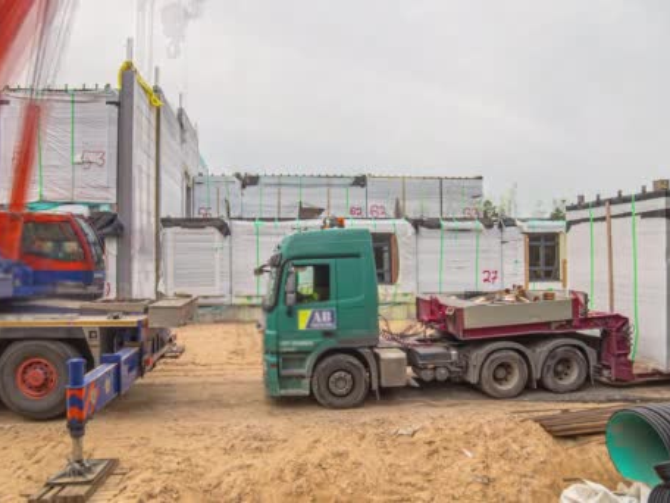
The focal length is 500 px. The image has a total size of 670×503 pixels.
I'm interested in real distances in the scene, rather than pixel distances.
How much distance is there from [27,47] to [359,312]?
19.8 feet

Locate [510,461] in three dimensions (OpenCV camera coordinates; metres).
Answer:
(1.86, 2.23, 5.48)

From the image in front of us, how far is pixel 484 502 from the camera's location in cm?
479

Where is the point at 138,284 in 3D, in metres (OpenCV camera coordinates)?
(-5.88, 0.99, 14.45)

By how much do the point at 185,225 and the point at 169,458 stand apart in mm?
11524

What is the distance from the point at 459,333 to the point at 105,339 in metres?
5.52

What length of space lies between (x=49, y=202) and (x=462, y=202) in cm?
2187

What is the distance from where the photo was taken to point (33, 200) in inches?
544

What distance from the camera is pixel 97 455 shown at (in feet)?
18.1

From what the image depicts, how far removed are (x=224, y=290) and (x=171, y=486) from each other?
11885mm

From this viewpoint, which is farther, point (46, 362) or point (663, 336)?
point (663, 336)

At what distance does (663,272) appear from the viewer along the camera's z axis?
8.53 m

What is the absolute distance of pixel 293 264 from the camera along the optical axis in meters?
7.57

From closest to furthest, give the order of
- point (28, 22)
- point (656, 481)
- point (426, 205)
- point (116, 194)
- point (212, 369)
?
point (656, 481)
point (28, 22)
point (212, 369)
point (116, 194)
point (426, 205)

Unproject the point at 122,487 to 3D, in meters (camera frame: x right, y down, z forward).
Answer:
(-2.07, 2.30, 4.68)

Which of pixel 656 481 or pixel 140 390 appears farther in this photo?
pixel 140 390

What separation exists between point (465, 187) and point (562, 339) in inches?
845

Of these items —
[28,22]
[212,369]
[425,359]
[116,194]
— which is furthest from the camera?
[116,194]

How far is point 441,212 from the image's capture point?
94.5 ft

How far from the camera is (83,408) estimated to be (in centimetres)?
457

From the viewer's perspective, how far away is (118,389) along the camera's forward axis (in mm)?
6159

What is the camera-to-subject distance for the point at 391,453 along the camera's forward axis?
565 centimetres

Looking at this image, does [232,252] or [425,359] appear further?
[232,252]
